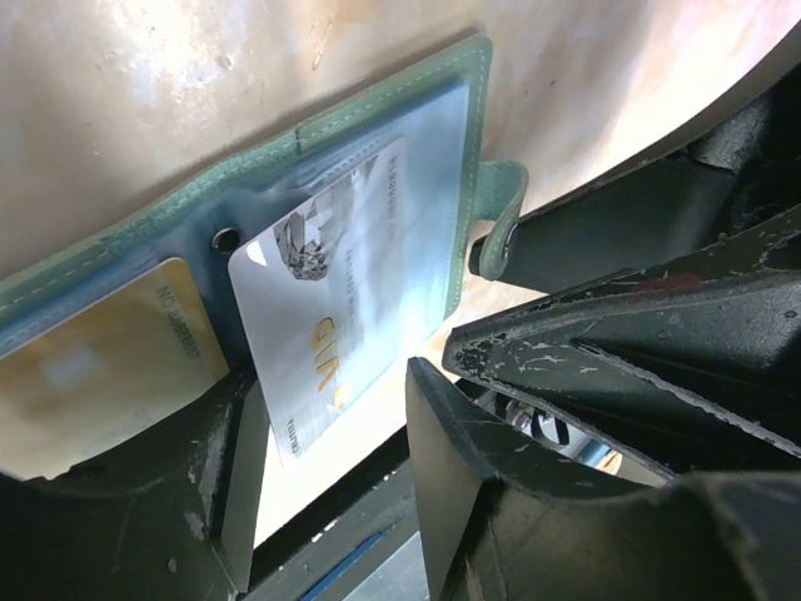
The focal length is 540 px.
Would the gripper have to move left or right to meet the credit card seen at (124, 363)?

left

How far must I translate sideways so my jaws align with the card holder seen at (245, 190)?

left 2 cm

